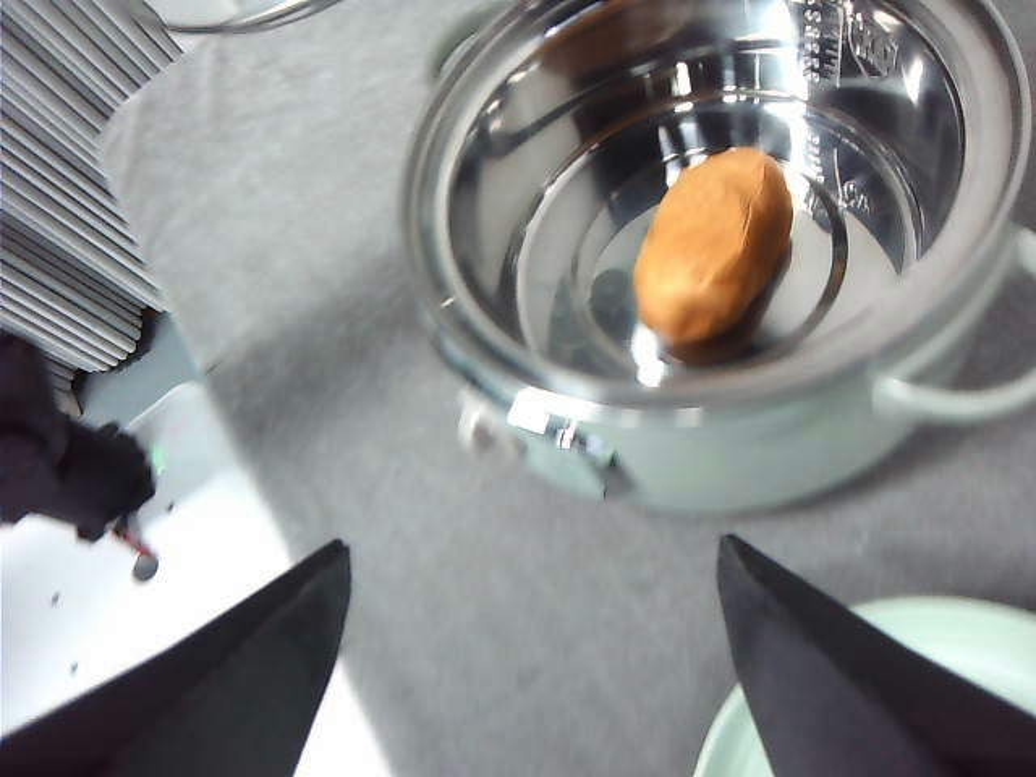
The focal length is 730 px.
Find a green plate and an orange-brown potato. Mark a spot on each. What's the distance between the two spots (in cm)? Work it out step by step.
Green plate: at (983, 640), depth ≈ 28.9 cm
Orange-brown potato: at (717, 238), depth ≈ 30.0 cm
Offset across the image ≈ 19.0 cm
Depth offset = 30.0 − 28.9 = 1.1 cm
Distance = √(offset across the image² + depth offset²) = √(19.0² + 1.1²) = 19.0 cm
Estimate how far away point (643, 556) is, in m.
0.36
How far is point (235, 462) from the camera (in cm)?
46.4
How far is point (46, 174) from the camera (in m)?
1.28
